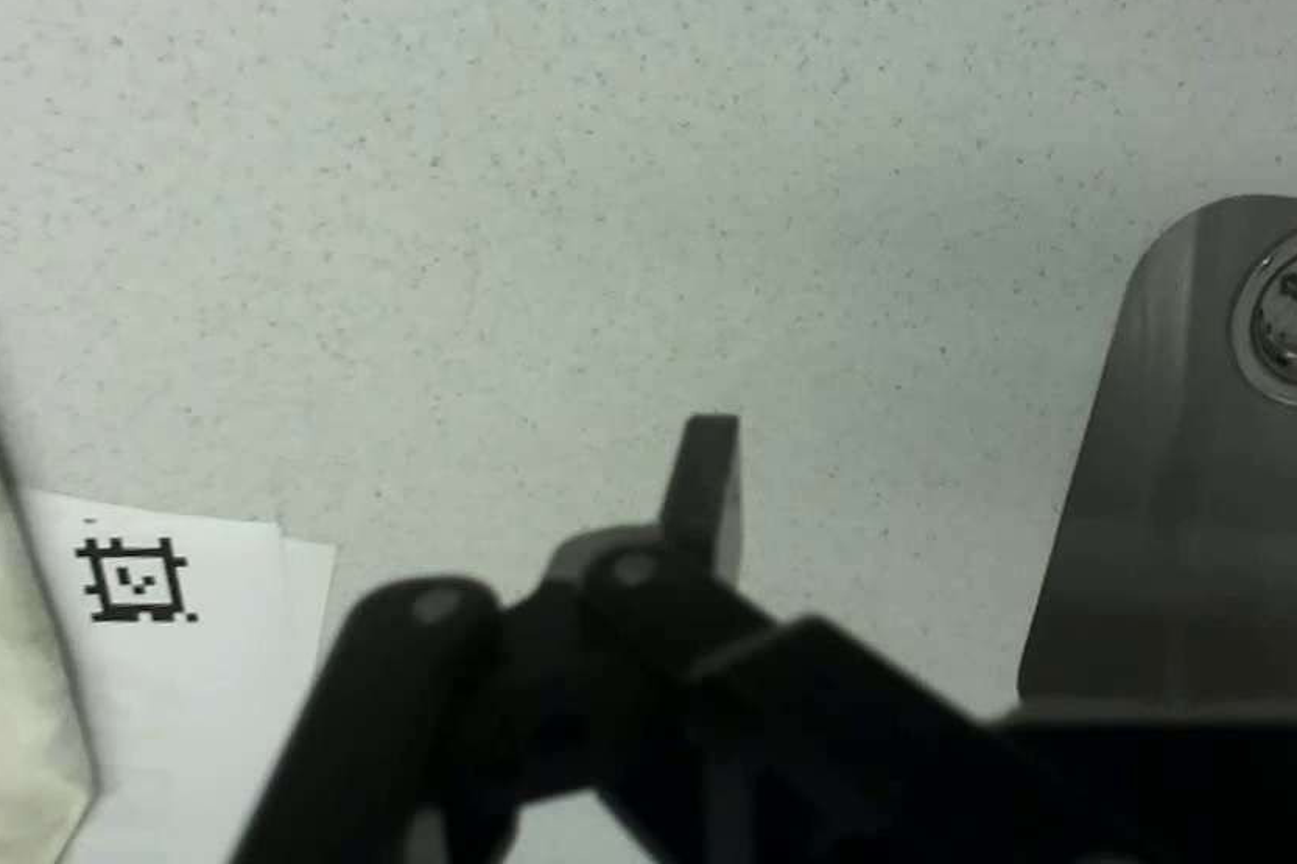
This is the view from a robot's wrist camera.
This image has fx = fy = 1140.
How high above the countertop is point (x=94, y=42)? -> 0.0 centimeters
